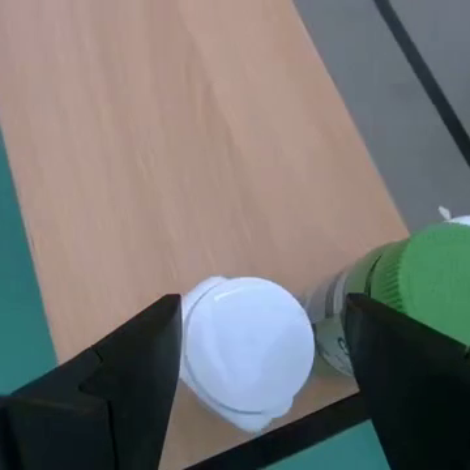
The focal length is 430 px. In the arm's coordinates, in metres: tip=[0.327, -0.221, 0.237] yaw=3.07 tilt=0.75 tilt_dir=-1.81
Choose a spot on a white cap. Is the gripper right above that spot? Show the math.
White cap: at (250, 344)
Where the gripper would land: (245, 324)
Error right in the picture: about 0.001 m
Error up in the picture: about -0.006 m
Picture right, in the arm's axes = (cos(yaw), sin(yaw)) = (cos(3.07), sin(3.07)) = (-0.997, 0.072)
Picture up, in the arm's axes = (-sin(yaw), cos(yaw)) = (-0.072, -0.997)
Move = error right * picture right + error up * picture up = 0.001 * (-0.997, 0.072) + (-0.006) * (-0.072, -0.997) = (-0.001, 0.006) m
Goal = tip + move = (0.327, -0.221) + (-0.001, 0.006) = (0.326, -0.215) m
Length of the move = sqrt((-0.001)^2 + 0.006^2) = 0.006 m
Lined up (within 0.02 m)? 0.006 < 0.02, so yes
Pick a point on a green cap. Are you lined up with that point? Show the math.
Green cap: at (447, 273)
Where the gripper would land: (245, 324)
Error right in the picture: about 0.059 m
Error up in the picture: about 0.014 m
Picture right, in the arm's axes = (cos(yaw), sin(yaw)) = (cos(3.07), sin(3.07)) = (-0.997, 0.072)
Picture up, in the arm's axes = (-sin(yaw), cos(yaw)) = (-0.072, -0.997)
Move = error right * picture right + error up * picture up = 0.059 * (-0.997, 0.072) + 0.014 * (-0.072, -0.997) = (-0.060, -0.010) m
Goal = tip + move = (0.327, -0.221) + (-0.060, -0.010) = (0.267, -0.231) m
Length of the move = sqrt((-0.060)^2 + (-0.010)^2) = 0.061 m
Lined up (within 0.02 m)? 0.061 >= 0.02, so no
